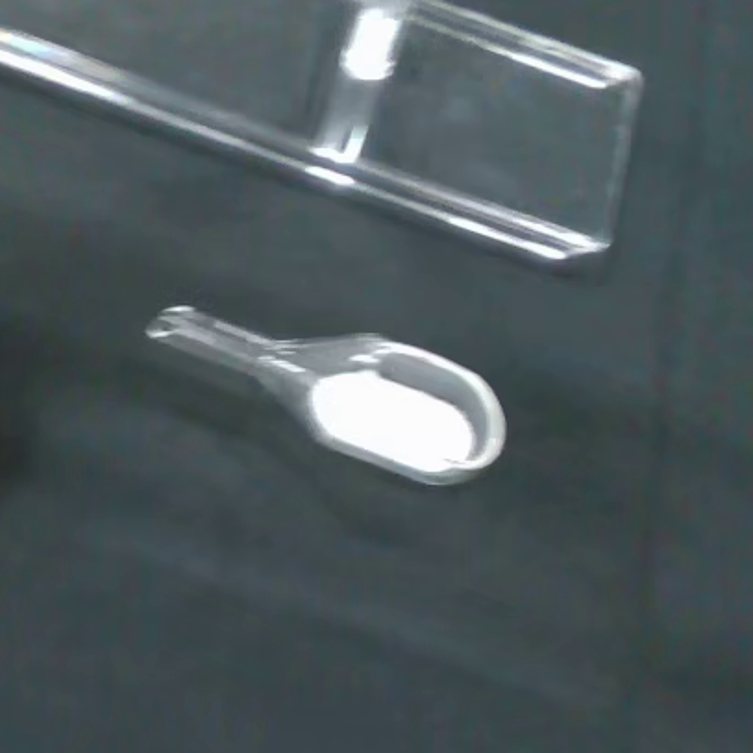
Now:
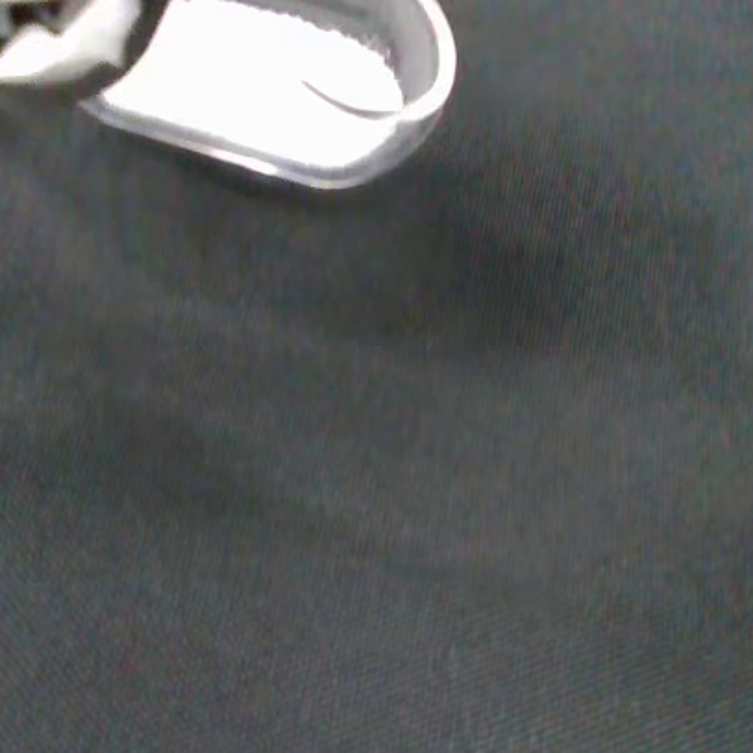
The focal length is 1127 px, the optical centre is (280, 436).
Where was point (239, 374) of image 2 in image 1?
[386, 581]
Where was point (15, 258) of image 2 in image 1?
[281, 519]
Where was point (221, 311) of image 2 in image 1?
[376, 548]
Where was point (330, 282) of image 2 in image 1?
[426, 533]
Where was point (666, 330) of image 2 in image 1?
[585, 562]
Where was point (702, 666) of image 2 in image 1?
[592, 728]
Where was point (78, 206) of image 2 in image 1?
[307, 490]
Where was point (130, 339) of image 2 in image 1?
[336, 562]
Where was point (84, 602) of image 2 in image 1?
[327, 690]
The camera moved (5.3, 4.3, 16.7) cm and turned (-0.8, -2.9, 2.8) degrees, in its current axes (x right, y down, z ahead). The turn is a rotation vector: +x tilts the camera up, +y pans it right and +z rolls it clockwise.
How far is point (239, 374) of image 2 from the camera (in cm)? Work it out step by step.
Match in image 1: (386, 581)
Lens distortion: small
Without the rotation = (386, 581) rotated by (0.8, 2.9, -2.8) degrees = (450, 559)
Parallax in x = 450 − 239 = 211 px
Pixels from centre = 450 − 280 = 170 px
Depth = (focal length × move right − pixels from centre × move ahead) / parallax = (1127 × 5.3 − 170 × 16.7) / 211 = (5973.1 − 2839) / 211 = 3134.1 / 211 = 14.9 cm
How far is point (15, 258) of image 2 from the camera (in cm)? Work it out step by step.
Match in image 1: (281, 519)
Lens distortion: small
Without the rotation = (281, 519) rotated by (0.8, 2.9, -2.8) degrees = (342, 502)
Parallax in x = 342 − 15 = 327 px
Pixels from centre = 342 − 280 = 62 px
Depth = (focal length × move right − pixels from centre × move ahead) / parallax = (1127 × 5.3 − 62 × 16.7) / 327 = (5973.1 − 1035.4) / 327 = 4937.7 / 327 = 15.1 cm
